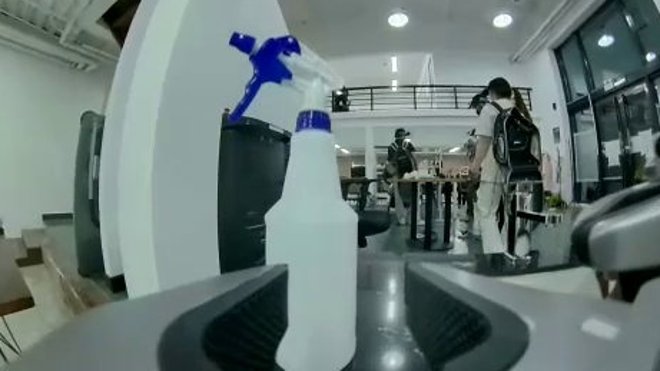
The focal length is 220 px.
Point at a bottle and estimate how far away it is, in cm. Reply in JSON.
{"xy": [311, 227], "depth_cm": 14.4}
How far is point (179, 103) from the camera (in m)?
0.473
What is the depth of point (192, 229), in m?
0.515
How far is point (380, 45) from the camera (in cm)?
647.5
